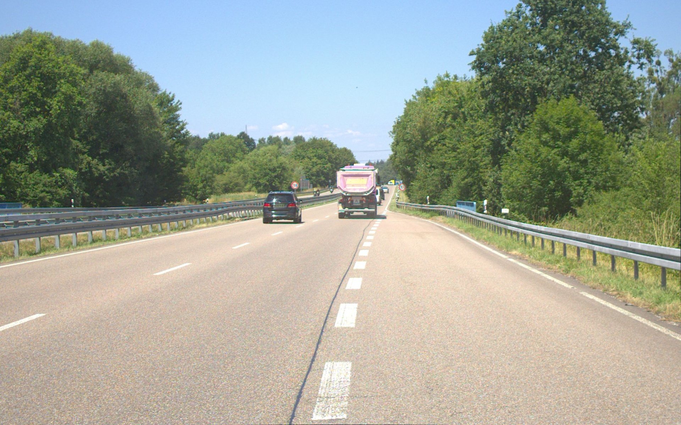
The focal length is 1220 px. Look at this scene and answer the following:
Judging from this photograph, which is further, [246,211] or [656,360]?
[246,211]

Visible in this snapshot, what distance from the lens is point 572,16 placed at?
196 feet

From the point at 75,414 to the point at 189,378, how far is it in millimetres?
1756

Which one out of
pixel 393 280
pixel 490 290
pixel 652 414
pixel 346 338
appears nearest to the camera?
pixel 652 414

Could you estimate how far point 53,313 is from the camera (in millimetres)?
15504

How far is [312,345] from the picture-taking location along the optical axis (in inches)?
488

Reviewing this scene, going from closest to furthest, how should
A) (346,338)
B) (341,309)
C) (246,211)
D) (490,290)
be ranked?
(346,338)
(341,309)
(490,290)
(246,211)

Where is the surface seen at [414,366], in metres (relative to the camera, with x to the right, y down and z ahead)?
(0.68, 1.42, 10.95)

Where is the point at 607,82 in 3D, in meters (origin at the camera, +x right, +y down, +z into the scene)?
(12.56, -5.84, 56.79)

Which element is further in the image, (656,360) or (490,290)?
(490,290)

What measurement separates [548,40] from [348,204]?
24.6 meters

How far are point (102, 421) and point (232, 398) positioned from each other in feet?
3.99

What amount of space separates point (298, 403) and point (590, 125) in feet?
143

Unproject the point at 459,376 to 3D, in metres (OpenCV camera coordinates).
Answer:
(1.03, 1.42, 10.32)

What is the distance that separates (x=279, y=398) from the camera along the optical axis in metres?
9.13

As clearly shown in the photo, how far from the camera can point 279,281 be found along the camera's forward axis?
21.3 meters

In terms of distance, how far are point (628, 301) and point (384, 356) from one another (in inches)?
292

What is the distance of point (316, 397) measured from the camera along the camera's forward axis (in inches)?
363

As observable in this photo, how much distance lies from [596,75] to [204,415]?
2205 inches

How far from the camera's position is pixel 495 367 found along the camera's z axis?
10.9 m

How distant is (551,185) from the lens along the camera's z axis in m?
50.4

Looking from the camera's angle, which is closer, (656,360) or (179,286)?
(656,360)

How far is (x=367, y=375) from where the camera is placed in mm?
10370
